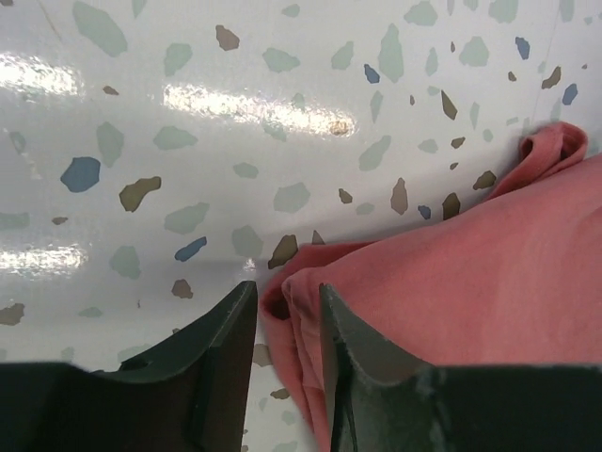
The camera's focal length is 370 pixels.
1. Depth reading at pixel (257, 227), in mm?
180 mm
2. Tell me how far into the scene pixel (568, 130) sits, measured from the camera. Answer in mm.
235 mm
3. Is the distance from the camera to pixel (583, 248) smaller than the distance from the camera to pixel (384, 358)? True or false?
False
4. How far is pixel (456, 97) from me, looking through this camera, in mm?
208 mm
